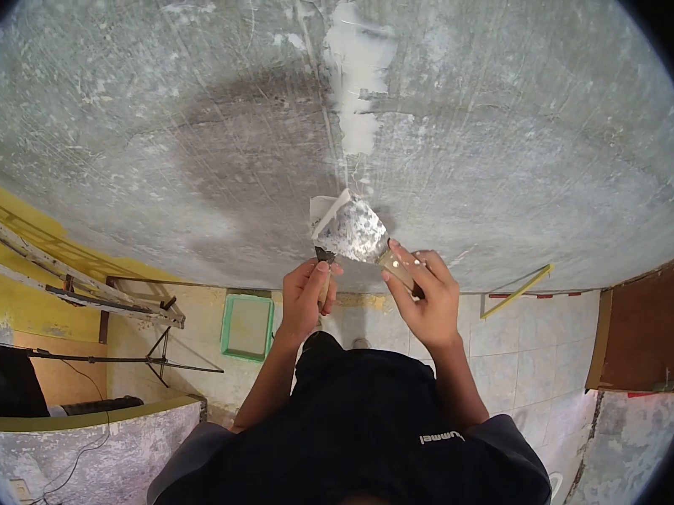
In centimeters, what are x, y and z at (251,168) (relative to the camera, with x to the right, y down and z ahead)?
(-13.4, -13.7, 38.5)

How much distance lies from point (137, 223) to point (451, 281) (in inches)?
30.54

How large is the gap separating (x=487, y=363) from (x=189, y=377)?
1.974 m

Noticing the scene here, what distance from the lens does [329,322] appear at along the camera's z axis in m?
1.463

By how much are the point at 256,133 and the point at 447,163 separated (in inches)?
10.95

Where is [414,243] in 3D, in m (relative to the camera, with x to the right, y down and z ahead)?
(0.199, -0.024, 0.651)

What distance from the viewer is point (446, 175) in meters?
0.381

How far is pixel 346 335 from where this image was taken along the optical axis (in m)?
1.465

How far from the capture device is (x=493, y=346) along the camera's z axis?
133.4cm

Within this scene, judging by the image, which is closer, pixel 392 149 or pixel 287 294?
pixel 392 149

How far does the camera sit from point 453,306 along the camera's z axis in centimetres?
31.1

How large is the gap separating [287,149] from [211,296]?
4.878 feet

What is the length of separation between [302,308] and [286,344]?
0.070 metres

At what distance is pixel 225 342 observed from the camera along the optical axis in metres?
1.409

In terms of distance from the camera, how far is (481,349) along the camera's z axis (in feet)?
4.431

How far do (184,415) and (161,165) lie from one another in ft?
4.708

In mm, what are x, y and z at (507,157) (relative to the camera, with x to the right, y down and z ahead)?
(260, -145, 311)

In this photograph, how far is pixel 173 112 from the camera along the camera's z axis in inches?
9.79

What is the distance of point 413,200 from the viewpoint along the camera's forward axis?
0.463 metres
